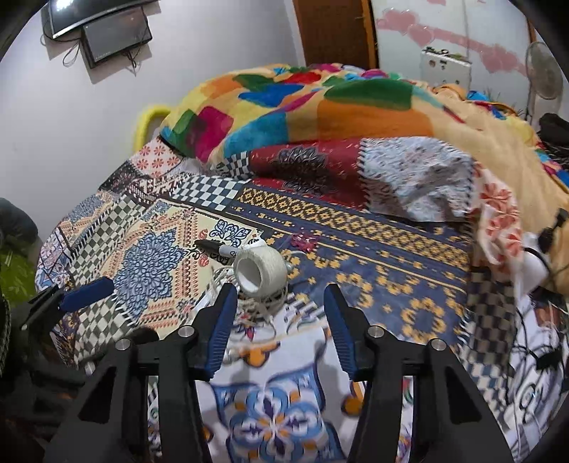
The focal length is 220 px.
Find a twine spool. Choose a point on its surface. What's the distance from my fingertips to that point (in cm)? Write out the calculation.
Where the fingertips would meet: at (279, 296), depth ~ 12.9 cm
Twine spool: at (259, 269), depth ~ 16.0 cm
Forward = object depth - fingertip depth = 16.0 - 12.9 = 3.1 cm
Right of the fingertips ~ -1.4 cm
Down from the fingertips ~ -1.2 cm
Straight-line distance = sqrt(forward**2 + right**2 + down**2) = sqrt(3.1**2 + (-1.4)**2 + (-1.2)**2) = 3.6 cm
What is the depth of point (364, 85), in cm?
29.6
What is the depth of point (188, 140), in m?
0.542
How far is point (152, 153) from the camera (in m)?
0.597
